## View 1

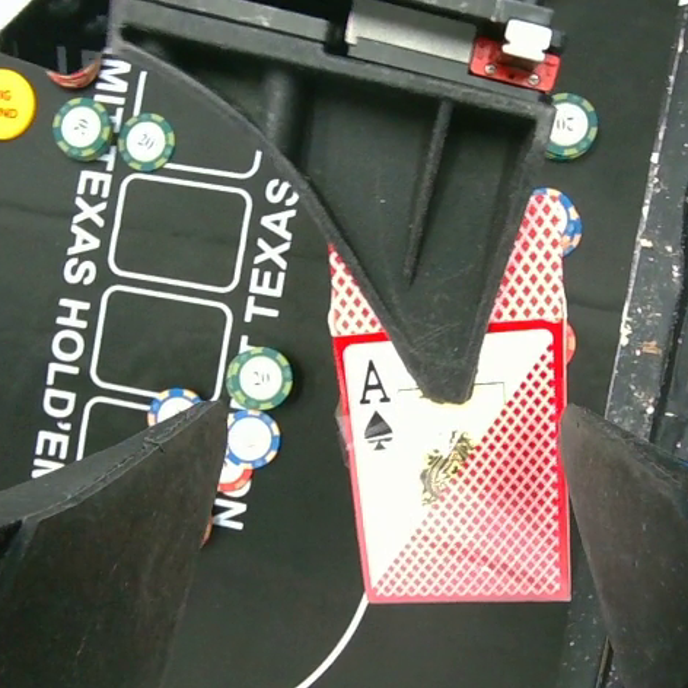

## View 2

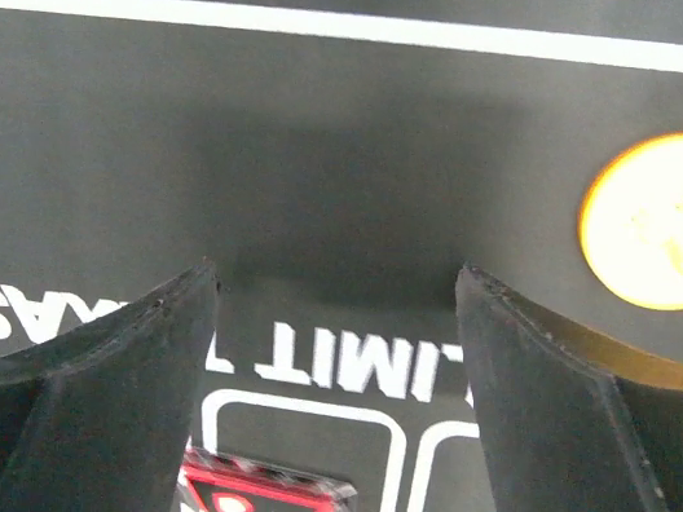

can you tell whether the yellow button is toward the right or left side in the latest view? right
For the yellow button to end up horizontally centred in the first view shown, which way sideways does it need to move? right
